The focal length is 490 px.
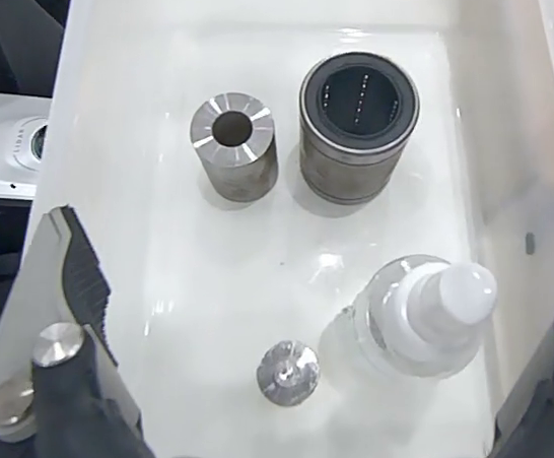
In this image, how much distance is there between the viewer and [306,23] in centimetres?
29.0

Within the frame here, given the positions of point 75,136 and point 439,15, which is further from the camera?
point 439,15

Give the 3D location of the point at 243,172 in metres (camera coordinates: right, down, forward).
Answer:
(-0.017, -0.026, 0.228)

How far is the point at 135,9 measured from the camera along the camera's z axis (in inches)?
10.36

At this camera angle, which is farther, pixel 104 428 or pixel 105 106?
pixel 105 106

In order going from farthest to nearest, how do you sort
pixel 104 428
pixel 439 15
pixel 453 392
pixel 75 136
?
pixel 439 15
pixel 453 392
pixel 75 136
pixel 104 428

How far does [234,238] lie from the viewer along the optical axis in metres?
0.264

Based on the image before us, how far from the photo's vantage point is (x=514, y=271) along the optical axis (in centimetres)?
21.4

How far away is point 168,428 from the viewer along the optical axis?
24.3 centimetres

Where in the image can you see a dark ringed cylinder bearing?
(355, 127)

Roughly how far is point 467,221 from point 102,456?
22.4cm

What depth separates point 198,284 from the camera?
258 mm

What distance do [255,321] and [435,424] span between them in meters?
0.101

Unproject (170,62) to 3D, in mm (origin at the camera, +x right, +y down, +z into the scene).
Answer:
(-66, -99, 294)

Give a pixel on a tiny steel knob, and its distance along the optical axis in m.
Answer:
[284,370], 0.196 m

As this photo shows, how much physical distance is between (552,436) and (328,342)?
181 millimetres

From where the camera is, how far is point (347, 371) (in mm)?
243

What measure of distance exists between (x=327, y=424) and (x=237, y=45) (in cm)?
21.8

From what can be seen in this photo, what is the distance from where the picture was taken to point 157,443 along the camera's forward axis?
0.242 meters

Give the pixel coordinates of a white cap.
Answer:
[430,316]
